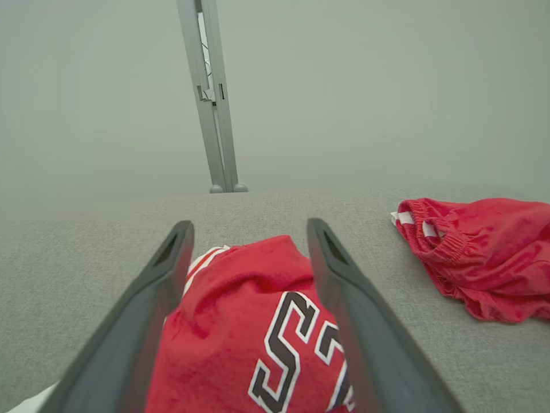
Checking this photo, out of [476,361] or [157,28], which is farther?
[157,28]

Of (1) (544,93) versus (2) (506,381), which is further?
(1) (544,93)

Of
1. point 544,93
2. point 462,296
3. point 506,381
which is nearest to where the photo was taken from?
point 506,381

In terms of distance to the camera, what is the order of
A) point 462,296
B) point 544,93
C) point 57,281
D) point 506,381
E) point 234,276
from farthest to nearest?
point 544,93 > point 57,281 > point 462,296 > point 506,381 > point 234,276

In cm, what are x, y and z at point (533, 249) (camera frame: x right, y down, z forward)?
(22.9, 3.9, 27.4)

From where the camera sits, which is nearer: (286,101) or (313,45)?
(313,45)

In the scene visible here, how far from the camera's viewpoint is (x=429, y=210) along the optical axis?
34.9cm

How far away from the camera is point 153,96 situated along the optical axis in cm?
66.1

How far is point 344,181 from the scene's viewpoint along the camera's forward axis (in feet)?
2.548

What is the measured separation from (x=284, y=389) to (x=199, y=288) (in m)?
0.080

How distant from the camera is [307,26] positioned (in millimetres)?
592

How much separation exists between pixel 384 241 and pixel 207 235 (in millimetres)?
214

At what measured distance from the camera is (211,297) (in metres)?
0.183

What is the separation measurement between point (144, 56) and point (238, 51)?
220mm

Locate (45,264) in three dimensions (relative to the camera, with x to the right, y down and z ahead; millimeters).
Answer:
(-289, 74, 322)

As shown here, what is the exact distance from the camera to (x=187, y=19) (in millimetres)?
581

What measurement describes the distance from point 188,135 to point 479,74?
66.8 cm

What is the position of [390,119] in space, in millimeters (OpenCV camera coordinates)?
(266, -202, 694)

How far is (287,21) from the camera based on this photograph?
58.6 centimetres

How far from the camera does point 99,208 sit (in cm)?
45.2

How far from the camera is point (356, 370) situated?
0.070 m

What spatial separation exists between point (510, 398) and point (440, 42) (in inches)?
25.39

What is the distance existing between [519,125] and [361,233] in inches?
24.03
